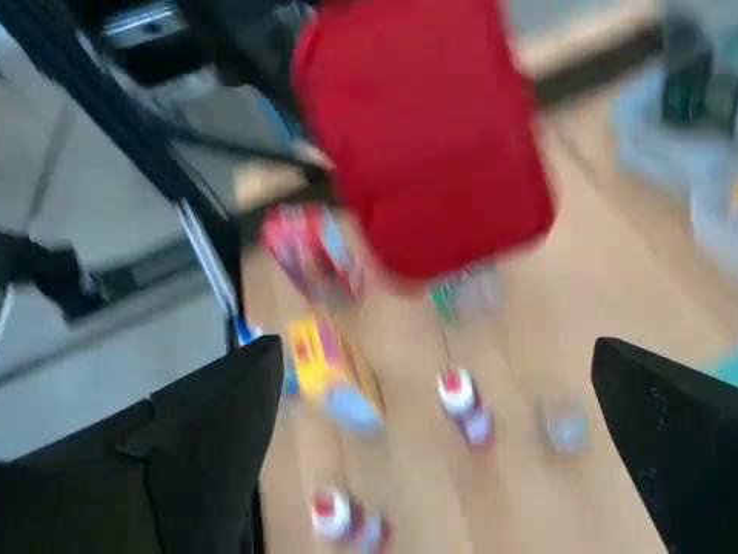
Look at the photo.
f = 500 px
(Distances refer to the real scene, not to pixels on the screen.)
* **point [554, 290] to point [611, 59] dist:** 0.411 meters
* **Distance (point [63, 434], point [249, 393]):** 2.159 meters
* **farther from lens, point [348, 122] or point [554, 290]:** Point [554, 290]
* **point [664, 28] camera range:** 0.687 meters
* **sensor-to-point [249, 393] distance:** 0.089 meters
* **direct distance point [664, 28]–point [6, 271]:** 0.976 meters
